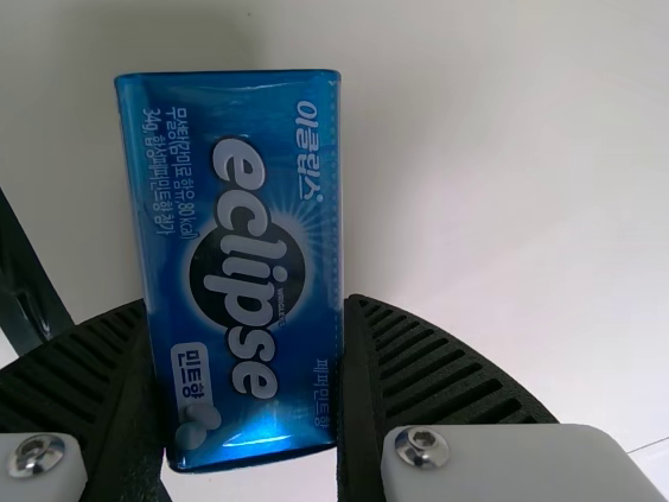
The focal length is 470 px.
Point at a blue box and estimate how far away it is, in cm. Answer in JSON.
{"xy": [233, 153], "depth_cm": 7.8}
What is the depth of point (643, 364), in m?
0.164
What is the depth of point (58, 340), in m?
0.092
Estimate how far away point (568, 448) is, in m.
0.062
